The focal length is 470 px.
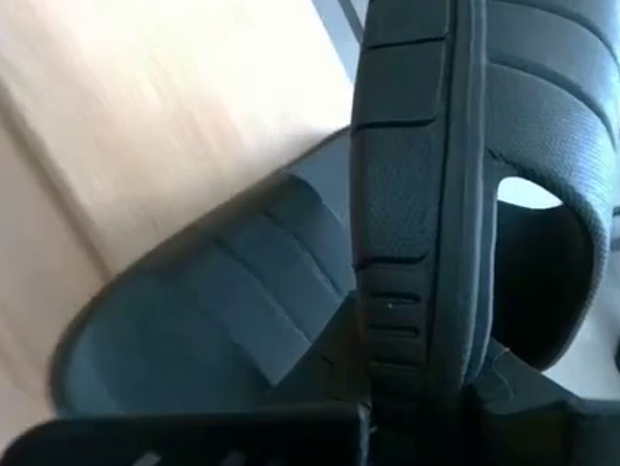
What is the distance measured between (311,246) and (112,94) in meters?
0.11

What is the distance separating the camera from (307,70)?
29.9cm

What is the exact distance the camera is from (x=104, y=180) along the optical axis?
21.0 cm

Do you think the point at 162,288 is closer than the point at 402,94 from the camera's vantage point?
No

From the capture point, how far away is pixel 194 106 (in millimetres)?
243

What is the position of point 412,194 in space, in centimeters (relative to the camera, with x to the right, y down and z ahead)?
(1.5, -0.6, 6.8)

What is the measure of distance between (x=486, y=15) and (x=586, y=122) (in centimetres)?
2.5

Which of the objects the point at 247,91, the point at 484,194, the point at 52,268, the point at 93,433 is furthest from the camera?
the point at 247,91

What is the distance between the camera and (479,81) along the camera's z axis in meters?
0.07

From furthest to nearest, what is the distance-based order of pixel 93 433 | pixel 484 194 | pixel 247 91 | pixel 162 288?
pixel 247 91 → pixel 162 288 → pixel 484 194 → pixel 93 433

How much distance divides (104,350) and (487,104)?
150 mm

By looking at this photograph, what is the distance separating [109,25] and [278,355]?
0.551ft

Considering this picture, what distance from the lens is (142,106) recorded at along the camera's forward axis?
22.6cm

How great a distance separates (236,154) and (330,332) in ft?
0.61

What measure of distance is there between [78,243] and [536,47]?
0.743ft

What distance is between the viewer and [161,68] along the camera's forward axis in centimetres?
23.6

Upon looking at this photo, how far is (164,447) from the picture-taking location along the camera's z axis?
3.7 centimetres

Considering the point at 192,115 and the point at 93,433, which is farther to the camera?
the point at 192,115

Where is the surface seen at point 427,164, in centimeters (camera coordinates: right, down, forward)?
(1.7, -1.0, 6.8)

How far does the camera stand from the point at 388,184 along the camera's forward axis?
0.07 metres

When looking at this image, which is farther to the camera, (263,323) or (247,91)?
(247,91)

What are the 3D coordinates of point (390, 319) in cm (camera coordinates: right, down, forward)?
(1.2, 1.2, 6.6)

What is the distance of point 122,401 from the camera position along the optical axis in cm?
16.6
